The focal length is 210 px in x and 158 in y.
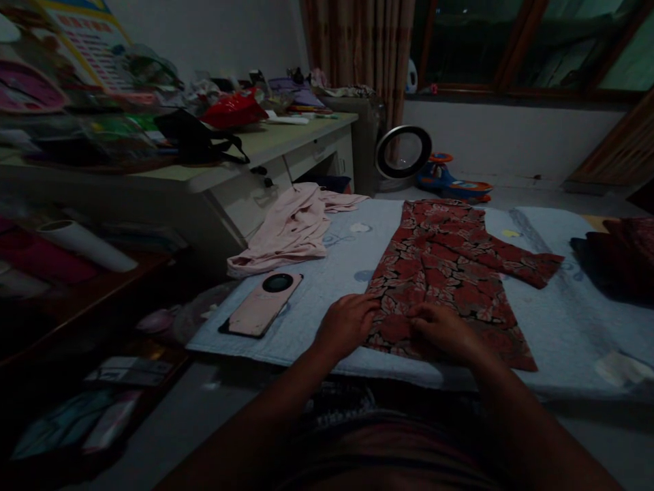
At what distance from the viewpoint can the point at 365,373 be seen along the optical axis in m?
0.328

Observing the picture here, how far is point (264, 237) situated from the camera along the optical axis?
0.607m

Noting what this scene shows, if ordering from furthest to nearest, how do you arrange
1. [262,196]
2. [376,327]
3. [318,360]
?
[262,196], [376,327], [318,360]

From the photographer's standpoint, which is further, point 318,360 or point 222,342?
point 222,342

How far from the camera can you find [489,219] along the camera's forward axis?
61.5 centimetres

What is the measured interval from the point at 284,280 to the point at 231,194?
0.277 meters

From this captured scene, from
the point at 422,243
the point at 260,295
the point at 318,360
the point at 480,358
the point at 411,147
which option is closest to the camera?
the point at 480,358

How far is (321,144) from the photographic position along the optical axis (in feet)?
2.815

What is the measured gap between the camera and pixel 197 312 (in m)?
0.719

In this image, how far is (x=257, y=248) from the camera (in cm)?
58.1

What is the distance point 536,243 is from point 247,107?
0.942 metres

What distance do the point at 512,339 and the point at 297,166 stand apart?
0.836m

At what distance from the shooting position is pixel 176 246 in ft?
2.178

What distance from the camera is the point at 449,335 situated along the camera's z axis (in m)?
0.257

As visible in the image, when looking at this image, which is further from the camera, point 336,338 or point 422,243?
point 422,243

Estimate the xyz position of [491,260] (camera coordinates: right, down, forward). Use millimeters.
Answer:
(404, 50, 442)

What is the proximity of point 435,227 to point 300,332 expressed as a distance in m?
0.494

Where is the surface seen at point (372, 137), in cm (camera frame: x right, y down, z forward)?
(29.7, -92.8, 132.2)

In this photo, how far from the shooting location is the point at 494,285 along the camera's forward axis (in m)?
0.389

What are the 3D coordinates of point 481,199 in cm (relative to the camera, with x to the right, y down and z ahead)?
(130.6, -52.9, 153.1)

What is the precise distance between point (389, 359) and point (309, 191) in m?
0.623

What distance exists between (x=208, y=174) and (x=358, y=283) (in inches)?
14.91

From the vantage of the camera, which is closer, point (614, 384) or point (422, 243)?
point (614, 384)
